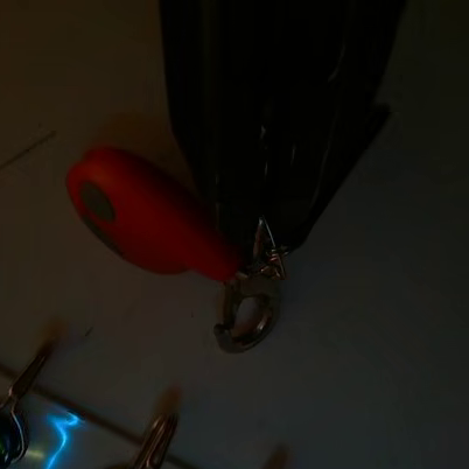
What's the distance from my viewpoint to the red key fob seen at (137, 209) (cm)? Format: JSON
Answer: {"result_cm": 9.8}
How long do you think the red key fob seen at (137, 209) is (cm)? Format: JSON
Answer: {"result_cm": 4.2}
